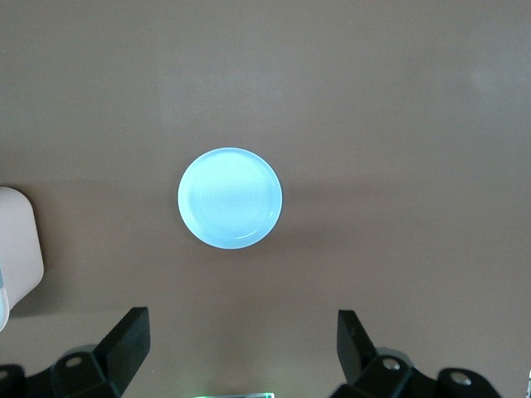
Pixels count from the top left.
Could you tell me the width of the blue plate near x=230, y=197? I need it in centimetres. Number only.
18.6
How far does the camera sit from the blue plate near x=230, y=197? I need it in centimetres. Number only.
58.8
